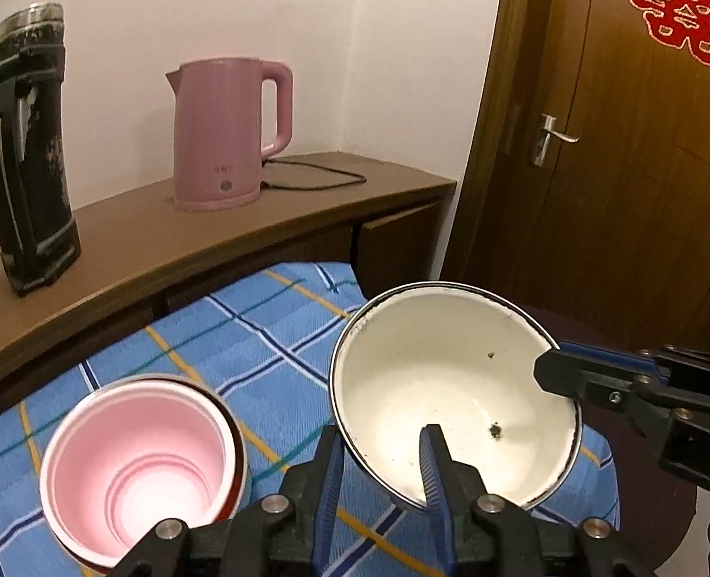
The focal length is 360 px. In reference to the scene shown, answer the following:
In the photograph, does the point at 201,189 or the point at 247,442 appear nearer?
the point at 247,442

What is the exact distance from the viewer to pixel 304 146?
0.950 m

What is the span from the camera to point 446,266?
93.6 cm

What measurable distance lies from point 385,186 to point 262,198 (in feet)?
0.829

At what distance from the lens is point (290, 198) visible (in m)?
0.564

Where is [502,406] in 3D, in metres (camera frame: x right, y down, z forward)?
(0.075, 0.058, 0.163)

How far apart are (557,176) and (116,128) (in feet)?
3.483

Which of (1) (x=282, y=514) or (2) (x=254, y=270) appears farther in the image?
(2) (x=254, y=270)

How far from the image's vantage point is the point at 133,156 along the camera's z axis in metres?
0.598

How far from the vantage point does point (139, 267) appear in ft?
1.119

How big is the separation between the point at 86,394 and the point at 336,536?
24.5 cm

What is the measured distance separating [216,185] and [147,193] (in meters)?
0.219

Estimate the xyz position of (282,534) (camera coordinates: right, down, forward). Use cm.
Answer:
(-1.8, 5.6, 6.7)

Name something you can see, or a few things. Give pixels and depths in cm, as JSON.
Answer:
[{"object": "white bowl", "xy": [450, 391], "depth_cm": 17.3}, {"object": "pink bowl", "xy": [142, 459], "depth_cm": 18.4}, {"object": "blue checked cloth", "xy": [236, 344], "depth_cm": 31.8}]

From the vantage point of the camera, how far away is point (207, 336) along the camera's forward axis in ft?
1.061

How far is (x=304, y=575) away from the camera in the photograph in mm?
60

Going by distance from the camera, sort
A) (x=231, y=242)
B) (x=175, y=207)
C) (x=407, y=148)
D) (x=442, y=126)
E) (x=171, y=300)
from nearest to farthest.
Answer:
(x=171, y=300) → (x=231, y=242) → (x=175, y=207) → (x=442, y=126) → (x=407, y=148)

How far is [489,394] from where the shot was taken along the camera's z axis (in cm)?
16.8
